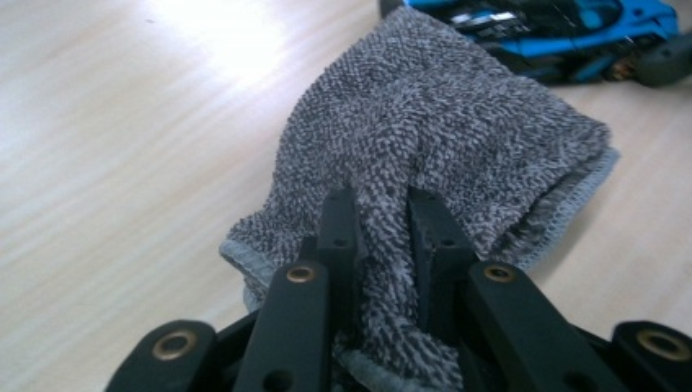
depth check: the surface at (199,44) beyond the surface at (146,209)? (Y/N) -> Y
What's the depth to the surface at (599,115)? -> around 17.4 cm
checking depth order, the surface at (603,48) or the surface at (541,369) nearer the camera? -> the surface at (541,369)
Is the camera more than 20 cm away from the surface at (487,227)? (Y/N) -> N
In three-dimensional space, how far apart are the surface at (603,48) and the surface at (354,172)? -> around 15.1 cm
